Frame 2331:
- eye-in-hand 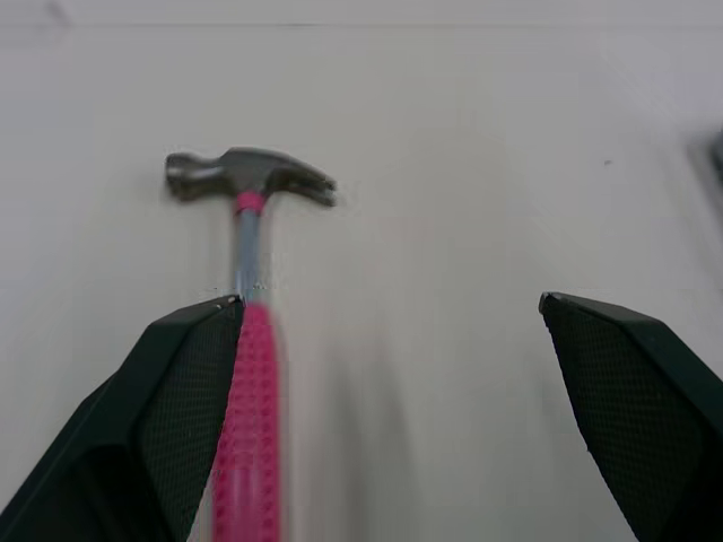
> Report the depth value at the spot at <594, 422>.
80 millimetres
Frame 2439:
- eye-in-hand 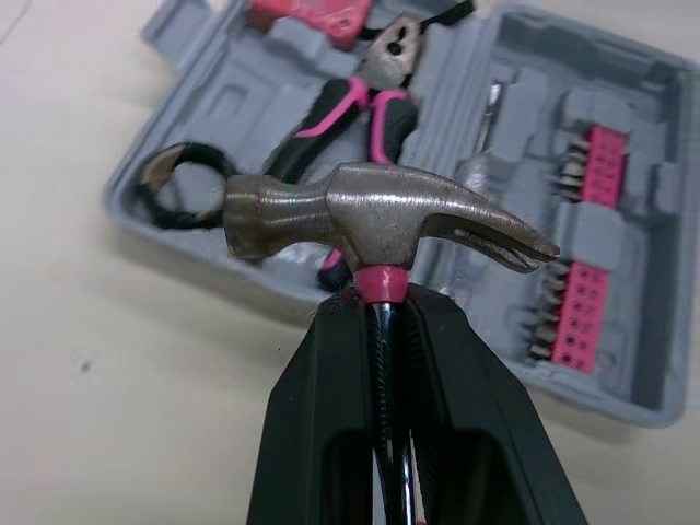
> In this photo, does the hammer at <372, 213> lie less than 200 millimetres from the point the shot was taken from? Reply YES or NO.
YES
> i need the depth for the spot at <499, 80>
224 millimetres
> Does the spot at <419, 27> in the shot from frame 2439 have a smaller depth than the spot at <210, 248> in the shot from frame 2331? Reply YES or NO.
NO
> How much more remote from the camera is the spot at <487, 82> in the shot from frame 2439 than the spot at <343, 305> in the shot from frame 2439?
132 millimetres
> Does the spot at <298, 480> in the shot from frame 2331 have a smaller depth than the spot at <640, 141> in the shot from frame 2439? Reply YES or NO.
YES
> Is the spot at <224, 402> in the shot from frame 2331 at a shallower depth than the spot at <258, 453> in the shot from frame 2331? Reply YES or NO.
YES
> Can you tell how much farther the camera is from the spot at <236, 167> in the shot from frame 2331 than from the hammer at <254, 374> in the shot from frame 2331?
40 millimetres
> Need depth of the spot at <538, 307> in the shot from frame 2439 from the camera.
185 millimetres
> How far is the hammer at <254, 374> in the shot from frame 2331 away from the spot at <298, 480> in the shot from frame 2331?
39 millimetres
